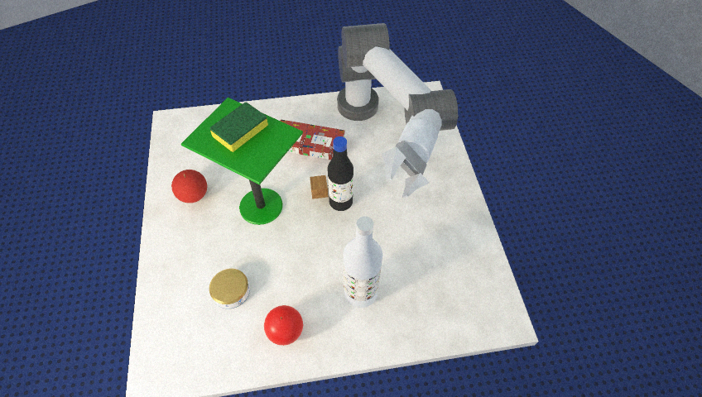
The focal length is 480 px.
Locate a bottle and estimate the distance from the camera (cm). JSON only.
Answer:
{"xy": [362, 265], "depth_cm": 89.5}

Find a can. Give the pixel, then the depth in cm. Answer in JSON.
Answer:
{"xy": [229, 289], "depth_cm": 104.2}

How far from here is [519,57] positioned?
2.66 m

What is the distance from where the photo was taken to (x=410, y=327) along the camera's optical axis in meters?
1.03

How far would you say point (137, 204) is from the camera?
2096 millimetres

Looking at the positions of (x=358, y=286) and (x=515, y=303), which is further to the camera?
(x=515, y=303)

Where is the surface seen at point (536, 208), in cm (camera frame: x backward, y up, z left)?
(-210.3, -4.6, -81.5)

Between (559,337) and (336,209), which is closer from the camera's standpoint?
(336,209)

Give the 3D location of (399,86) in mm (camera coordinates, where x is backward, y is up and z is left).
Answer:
(-1077, 253, -109)

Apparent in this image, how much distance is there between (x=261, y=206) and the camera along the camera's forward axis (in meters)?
1.18

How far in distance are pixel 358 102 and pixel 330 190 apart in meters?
0.33

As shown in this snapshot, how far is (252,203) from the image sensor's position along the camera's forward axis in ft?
3.94

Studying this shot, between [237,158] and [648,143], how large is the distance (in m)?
2.17

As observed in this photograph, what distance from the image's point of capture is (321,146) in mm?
1268

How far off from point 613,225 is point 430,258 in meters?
1.33

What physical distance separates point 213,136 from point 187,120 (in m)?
0.44

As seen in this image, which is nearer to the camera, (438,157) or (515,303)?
(515,303)

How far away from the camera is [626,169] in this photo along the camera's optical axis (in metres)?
2.23

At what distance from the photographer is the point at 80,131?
2.33m

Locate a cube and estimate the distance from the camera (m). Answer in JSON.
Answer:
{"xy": [319, 187], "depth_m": 1.188}
